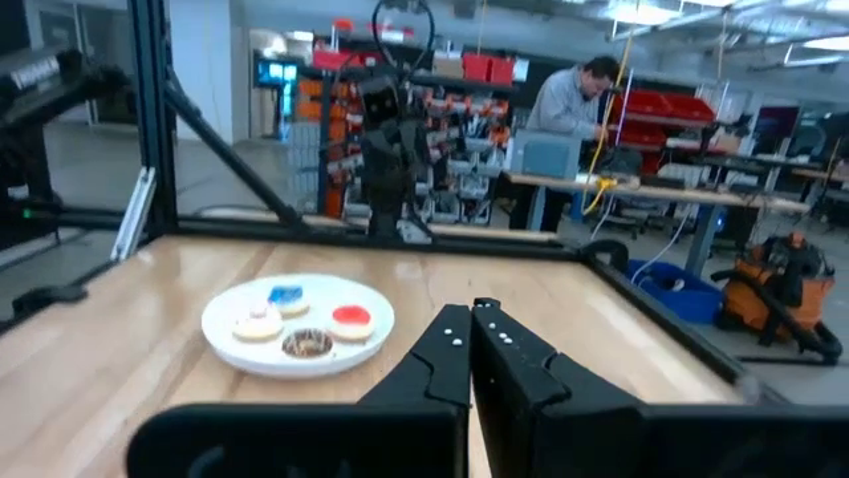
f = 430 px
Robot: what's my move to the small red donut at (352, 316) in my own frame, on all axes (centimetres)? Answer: Left: 9.0 cm, down: 17.8 cm, forward: 30.0 cm.
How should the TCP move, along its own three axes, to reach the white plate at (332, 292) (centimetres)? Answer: Left: 12.5 cm, down: 18.4 cm, forward: 36.5 cm.
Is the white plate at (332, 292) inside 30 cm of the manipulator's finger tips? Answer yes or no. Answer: No.
